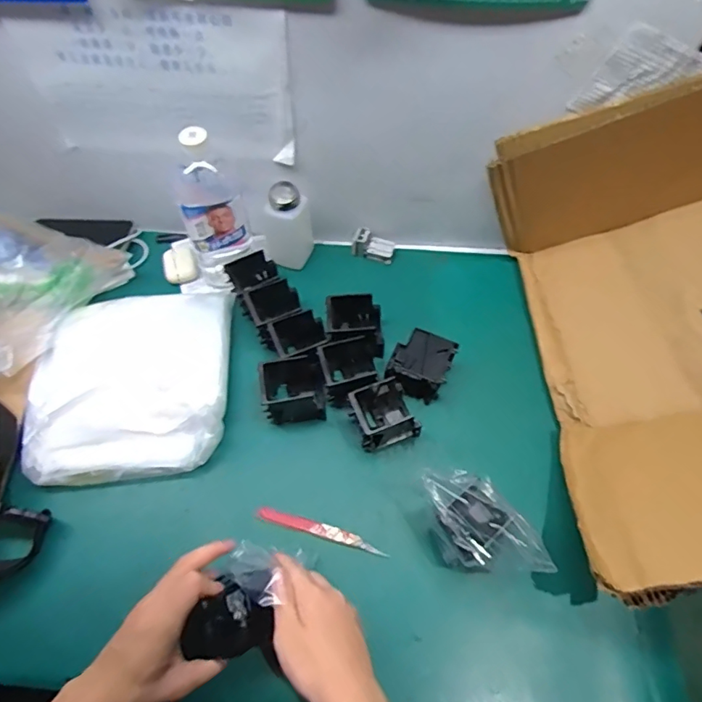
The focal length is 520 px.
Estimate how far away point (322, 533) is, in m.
0.569
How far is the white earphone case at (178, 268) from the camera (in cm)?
74.9
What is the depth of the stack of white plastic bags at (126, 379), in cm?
63.2
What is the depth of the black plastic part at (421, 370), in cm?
64.9
